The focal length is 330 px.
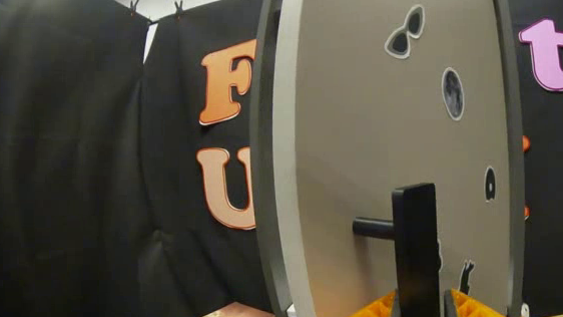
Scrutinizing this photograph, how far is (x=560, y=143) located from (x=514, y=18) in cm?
48.1

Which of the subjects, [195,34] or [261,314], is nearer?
[261,314]

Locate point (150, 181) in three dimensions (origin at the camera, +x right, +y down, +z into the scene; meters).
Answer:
(-0.526, 0.094, 1.214)

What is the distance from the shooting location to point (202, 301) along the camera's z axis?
45.12 inches

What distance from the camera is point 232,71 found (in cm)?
112.2

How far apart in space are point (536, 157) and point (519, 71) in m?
0.30

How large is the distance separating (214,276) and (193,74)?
0.83m

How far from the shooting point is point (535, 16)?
0.70 m

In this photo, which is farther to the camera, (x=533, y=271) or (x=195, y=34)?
(x=195, y=34)

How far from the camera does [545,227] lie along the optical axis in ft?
2.24

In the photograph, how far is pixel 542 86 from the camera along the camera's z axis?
699 millimetres

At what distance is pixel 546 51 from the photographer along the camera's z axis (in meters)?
0.69

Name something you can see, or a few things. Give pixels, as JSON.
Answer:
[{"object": "pale grey shoe cabinet door", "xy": [369, 113]}]

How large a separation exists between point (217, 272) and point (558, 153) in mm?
1228

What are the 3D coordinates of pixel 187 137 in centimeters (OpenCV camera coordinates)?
(-35.9, -8.2, 120.0)

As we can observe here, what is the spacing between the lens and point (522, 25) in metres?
0.72

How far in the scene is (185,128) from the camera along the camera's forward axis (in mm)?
1207

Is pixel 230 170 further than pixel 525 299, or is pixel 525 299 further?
pixel 230 170
